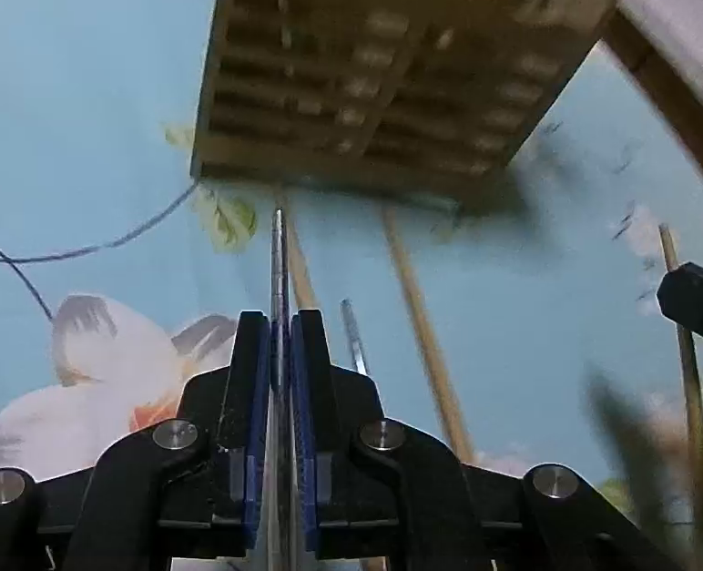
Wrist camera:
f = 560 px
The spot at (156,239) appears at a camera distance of 210 millimetres.
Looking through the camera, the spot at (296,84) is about 197 millimetres away.
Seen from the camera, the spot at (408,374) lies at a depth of 221 millimetres.
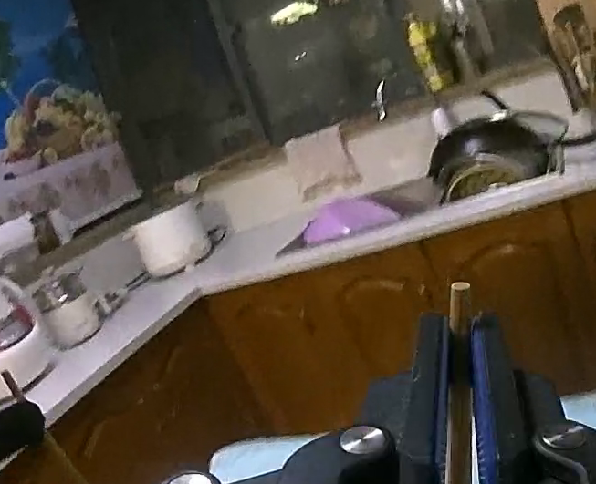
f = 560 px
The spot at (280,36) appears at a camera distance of 2053 millimetres.
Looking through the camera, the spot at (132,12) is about 2303 millimetres away.
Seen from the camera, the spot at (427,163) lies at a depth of 1786 millimetres.
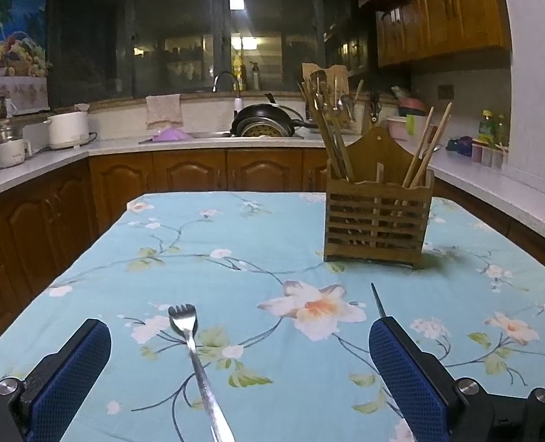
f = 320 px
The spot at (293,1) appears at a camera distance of 1792 millimetres.
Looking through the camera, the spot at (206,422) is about 188 millimetres away.
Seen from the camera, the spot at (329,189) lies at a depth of 404 millimetres.
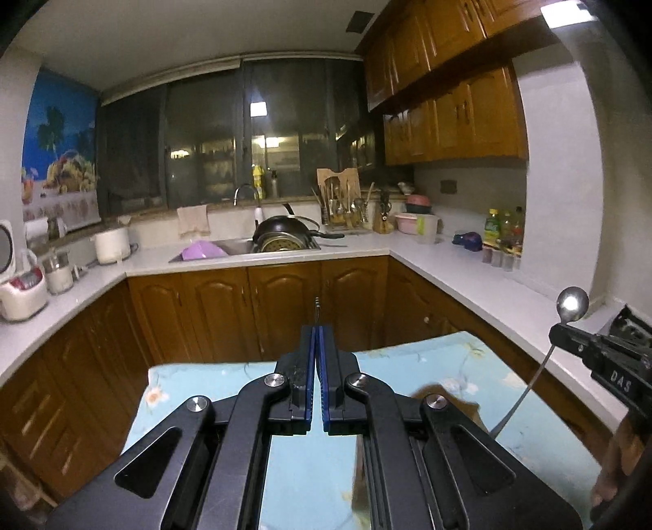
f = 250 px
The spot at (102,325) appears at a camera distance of 833 millimetres.
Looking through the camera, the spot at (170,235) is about 1581 millimetres away.
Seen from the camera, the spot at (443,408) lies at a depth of 61 millimetres.
